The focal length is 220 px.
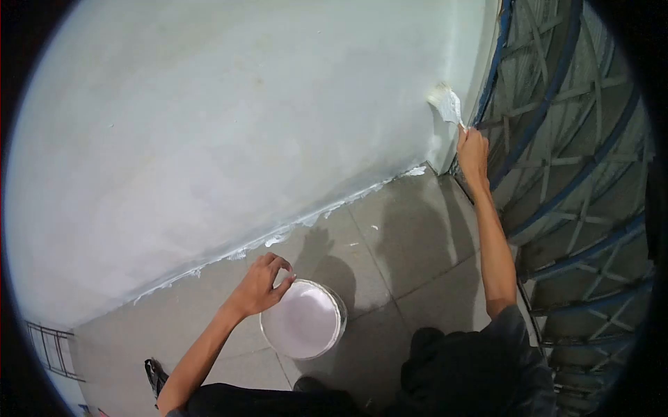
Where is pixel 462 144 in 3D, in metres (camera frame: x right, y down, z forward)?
(0.250, -0.133, 0.352)

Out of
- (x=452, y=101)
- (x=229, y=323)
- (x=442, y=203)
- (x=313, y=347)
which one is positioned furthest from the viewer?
(x=442, y=203)

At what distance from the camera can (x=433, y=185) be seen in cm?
69.0

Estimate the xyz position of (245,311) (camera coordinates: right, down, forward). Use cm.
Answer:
(-13.7, 15.3, 28.3)

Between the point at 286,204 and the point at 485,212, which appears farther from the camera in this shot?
the point at 286,204

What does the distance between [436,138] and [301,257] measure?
577 millimetres

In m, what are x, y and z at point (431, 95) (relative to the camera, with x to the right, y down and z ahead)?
(0.246, -0.298, 0.446)

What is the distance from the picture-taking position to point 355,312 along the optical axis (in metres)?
0.577

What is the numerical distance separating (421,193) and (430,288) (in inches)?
12.36

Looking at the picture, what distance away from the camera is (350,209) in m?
0.710

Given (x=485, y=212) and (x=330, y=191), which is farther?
(x=330, y=191)

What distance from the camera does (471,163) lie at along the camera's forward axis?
0.329 m

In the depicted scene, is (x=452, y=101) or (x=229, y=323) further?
(x=452, y=101)

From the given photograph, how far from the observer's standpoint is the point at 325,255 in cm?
65.7

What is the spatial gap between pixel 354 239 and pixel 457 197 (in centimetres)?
38.6

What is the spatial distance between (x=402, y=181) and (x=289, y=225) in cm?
42.3

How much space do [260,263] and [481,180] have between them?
0.427 m

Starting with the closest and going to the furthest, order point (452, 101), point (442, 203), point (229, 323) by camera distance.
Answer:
point (229, 323) → point (452, 101) → point (442, 203)

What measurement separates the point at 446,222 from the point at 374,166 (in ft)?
0.966

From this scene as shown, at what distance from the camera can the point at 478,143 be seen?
1.062ft

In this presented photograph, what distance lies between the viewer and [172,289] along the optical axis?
68.8 centimetres

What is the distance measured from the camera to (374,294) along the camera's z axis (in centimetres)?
58.2

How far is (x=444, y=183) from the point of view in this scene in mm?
691
